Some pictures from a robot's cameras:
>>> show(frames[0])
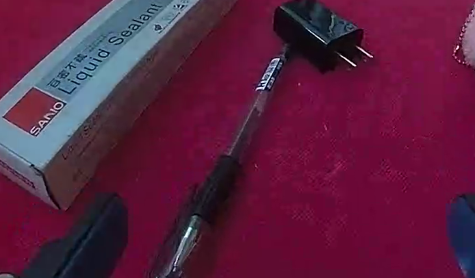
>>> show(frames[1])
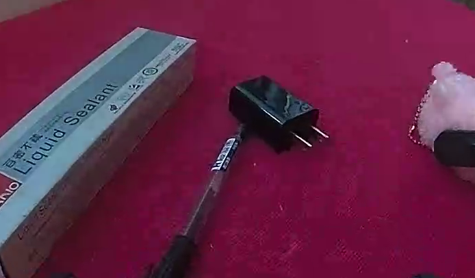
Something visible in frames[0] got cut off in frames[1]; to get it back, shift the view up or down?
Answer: down
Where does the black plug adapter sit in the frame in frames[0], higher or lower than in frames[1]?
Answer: higher
